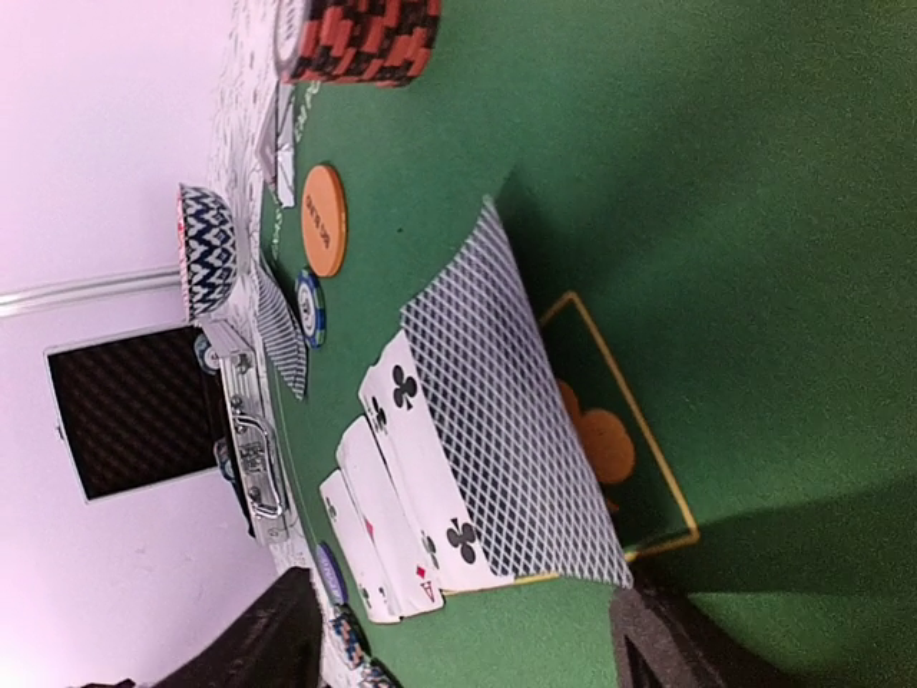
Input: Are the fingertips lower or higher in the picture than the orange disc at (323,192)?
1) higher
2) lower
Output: 2)
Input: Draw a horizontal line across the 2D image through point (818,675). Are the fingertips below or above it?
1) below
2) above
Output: 2)
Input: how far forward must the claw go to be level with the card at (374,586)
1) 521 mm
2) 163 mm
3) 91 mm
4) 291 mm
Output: 3)
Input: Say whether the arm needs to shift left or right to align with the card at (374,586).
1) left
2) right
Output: 1)
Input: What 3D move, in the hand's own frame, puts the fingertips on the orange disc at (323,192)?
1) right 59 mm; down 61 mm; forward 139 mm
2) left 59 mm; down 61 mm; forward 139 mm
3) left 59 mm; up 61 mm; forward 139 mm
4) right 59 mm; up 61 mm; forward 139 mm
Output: 3)
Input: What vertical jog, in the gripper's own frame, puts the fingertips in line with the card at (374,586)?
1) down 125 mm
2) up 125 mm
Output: 1)
